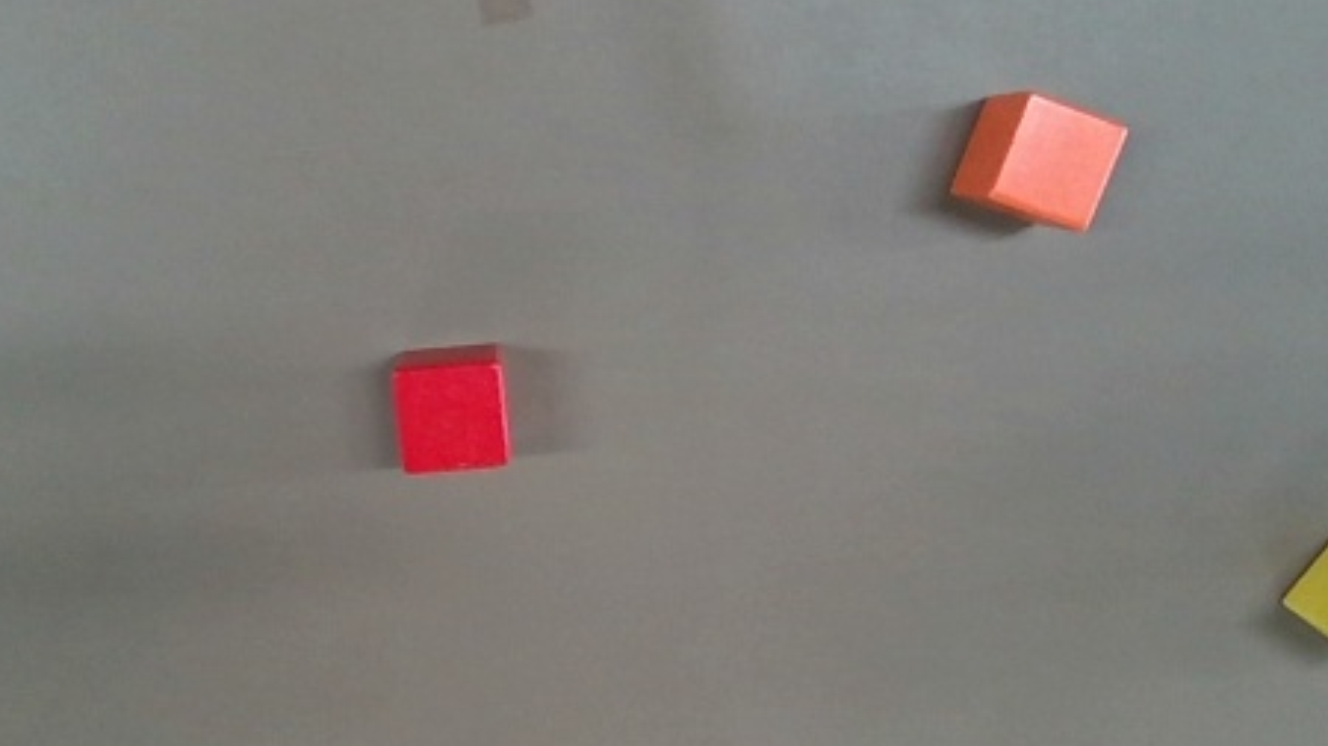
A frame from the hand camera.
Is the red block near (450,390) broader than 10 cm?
No

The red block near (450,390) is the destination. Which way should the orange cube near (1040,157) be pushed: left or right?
Left

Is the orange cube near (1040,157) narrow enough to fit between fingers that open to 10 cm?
Yes

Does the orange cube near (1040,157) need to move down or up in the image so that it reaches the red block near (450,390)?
Down

